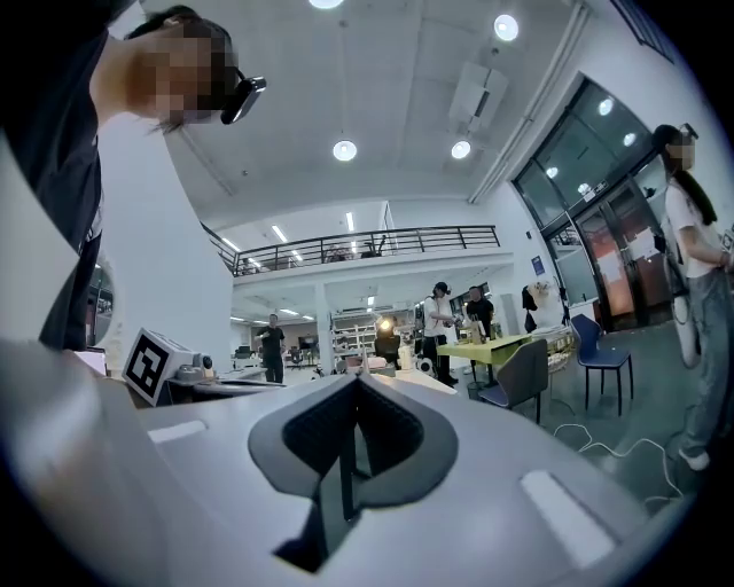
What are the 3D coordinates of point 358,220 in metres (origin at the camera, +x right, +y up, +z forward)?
(-0.141, 2.672, 6.474)

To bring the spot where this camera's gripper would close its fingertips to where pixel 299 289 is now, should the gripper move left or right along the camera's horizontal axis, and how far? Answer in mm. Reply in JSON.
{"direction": "left", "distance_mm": 1574}

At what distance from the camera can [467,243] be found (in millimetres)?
4342

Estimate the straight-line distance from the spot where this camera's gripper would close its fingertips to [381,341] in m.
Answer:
2.284

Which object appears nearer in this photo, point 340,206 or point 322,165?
point 322,165

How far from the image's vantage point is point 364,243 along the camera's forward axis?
4506 millimetres

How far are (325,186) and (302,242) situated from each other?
6.246 ft

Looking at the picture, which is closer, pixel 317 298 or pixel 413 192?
pixel 317 298

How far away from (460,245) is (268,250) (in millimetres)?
5662

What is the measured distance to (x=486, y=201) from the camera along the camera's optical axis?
4.512 metres

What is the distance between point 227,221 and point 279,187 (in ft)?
6.650

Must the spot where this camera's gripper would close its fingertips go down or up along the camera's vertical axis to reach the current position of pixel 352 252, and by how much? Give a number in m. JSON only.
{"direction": "up", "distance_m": 0.984}

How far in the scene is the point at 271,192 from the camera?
15.058 feet

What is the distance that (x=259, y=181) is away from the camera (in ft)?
14.513

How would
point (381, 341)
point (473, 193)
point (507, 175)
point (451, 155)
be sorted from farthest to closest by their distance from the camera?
point (473, 193) → point (451, 155) → point (507, 175) → point (381, 341)

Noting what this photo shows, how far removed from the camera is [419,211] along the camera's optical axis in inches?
187.62

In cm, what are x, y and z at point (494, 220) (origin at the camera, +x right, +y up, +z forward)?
(409.7, 212.4, 439.1)

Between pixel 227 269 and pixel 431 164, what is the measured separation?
5.980 meters

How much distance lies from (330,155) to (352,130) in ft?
3.057

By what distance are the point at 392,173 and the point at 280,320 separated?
7.710 meters

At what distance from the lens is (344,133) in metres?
3.558

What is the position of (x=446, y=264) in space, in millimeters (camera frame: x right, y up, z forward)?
(2085, 622, 4008)

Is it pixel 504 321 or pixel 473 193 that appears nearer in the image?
pixel 504 321

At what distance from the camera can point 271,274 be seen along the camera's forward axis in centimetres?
389.6

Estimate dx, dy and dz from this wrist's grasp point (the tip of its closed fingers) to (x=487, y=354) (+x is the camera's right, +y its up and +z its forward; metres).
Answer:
(1.191, -0.563, 1.262)

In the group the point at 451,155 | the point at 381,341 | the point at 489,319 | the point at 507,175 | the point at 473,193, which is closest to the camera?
the point at 381,341

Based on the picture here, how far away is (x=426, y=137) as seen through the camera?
3664 mm
